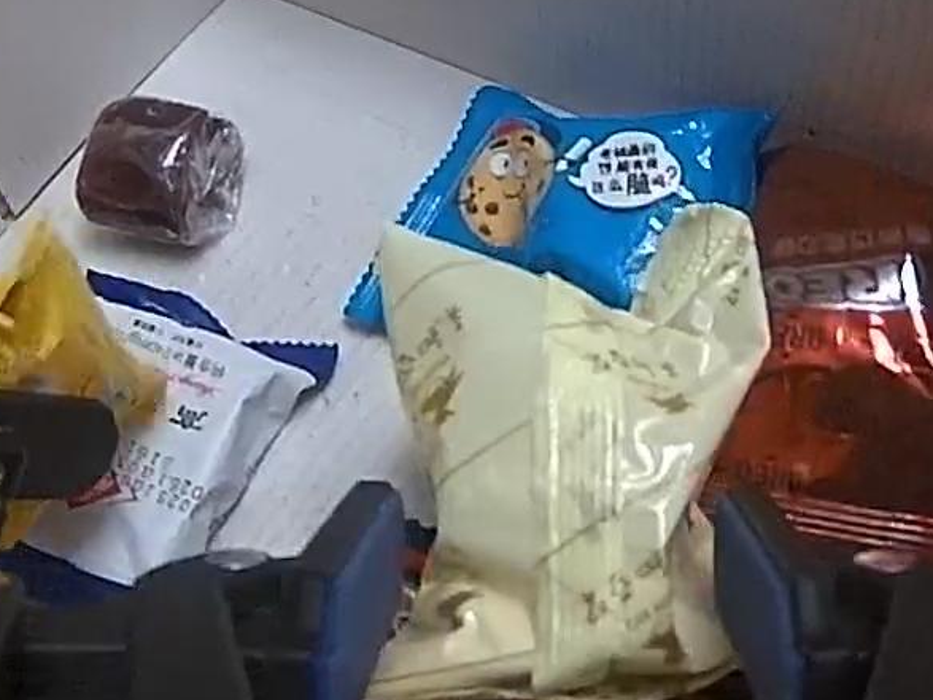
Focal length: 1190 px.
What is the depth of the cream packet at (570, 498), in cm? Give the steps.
Real size ≈ 5.4 cm
Edges: (568, 692), (573, 286)
Apparent size = √((573 − 568)² + (692 − 286)²) = 406 px
Distance = focal length × real size ÷ apparent size = 1190 × 5.4 ÷ 406 = 15.8 cm
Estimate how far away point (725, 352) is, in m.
0.157
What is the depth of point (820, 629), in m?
0.098
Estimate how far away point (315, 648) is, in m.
0.099
